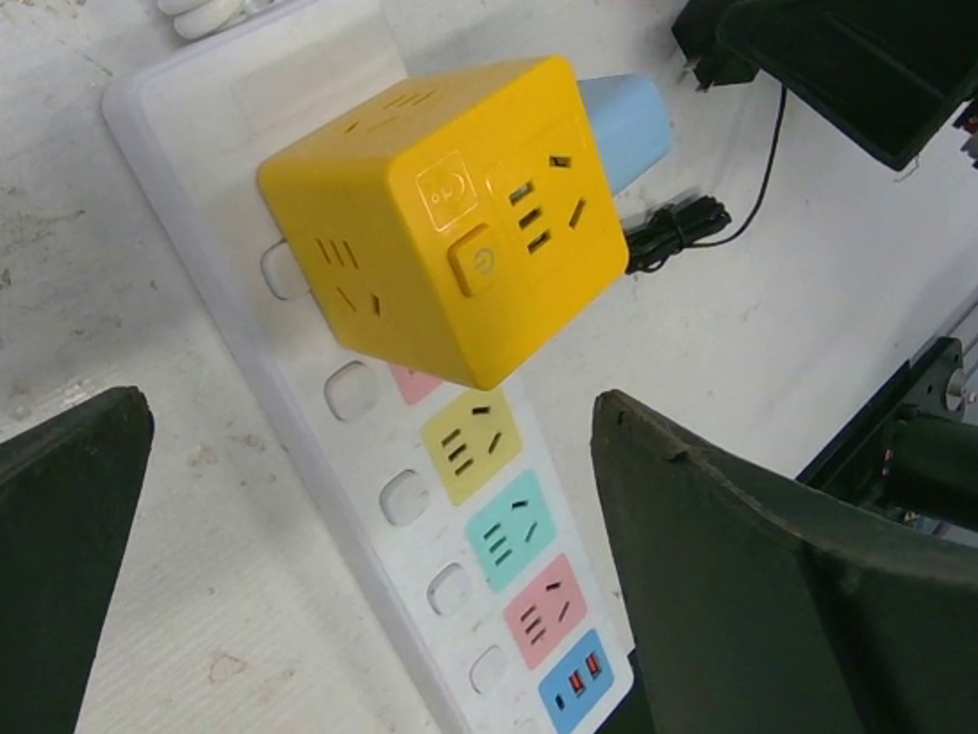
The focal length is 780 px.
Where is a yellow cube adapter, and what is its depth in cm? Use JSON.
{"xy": [438, 199], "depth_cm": 16.1}
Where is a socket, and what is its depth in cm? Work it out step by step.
Pixel: (511, 529)
Endpoints: (478, 562), (543, 500)
Size in the image = √((543 − 478)² + (562 − 500)²) = 90 px
Actual size ≈ 3.3 cm
Depth = focal length × actual size ÷ size in the image = 780 × 3.3 ÷ 90 = 28.6 cm
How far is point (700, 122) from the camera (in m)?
0.346
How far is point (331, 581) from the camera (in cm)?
26.9
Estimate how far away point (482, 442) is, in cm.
25.9
